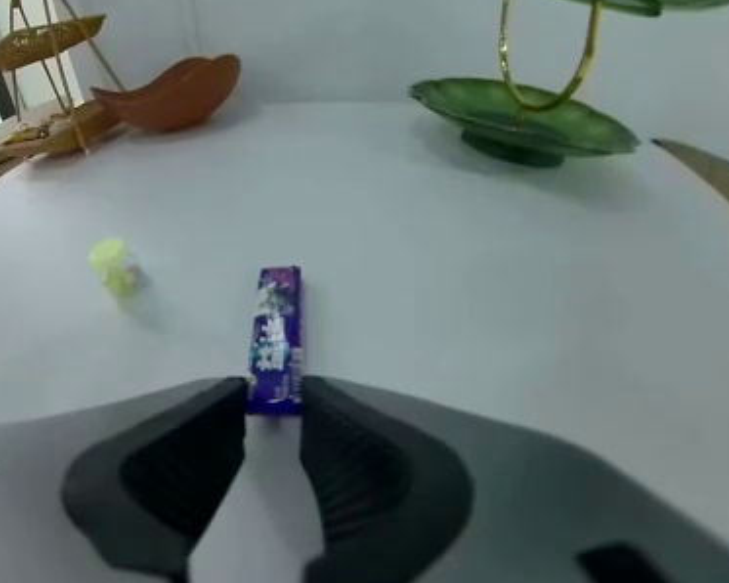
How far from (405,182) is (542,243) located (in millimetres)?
115

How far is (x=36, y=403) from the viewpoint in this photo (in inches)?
3.56

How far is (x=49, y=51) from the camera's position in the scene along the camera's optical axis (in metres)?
0.187

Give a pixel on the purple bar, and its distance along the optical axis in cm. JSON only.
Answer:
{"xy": [278, 337], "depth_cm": 12.4}

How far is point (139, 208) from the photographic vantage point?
0.667 feet

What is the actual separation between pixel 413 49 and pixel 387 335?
558 mm

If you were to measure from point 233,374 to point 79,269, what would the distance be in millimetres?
155

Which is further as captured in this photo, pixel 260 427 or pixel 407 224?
pixel 407 224

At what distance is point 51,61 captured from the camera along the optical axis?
0.464 metres

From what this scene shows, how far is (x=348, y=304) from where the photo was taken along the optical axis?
0.158m

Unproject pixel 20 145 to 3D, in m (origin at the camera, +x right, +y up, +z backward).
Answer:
(-0.522, 0.206, -0.219)

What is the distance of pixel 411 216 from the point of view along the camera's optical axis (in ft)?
0.700

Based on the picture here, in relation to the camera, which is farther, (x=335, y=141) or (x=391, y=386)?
(x=335, y=141)

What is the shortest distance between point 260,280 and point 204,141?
0.955 feet

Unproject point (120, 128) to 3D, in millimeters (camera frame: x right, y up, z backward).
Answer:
(-451, 301, -374)

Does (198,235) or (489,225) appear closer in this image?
(198,235)

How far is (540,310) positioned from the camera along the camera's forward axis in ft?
0.537

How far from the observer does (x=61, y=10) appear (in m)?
0.239
